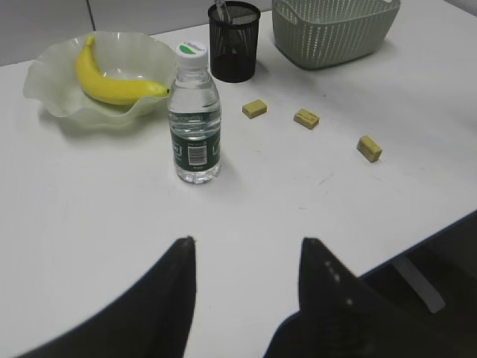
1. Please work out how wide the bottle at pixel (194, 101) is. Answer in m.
That'd be about 0.053 meters.
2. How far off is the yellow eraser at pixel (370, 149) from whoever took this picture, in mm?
Roughly 482 millimeters.
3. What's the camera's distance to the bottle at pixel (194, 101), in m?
Around 0.361 meters.
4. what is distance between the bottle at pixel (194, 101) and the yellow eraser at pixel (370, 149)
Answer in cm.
Roughly 25.0 centimeters.
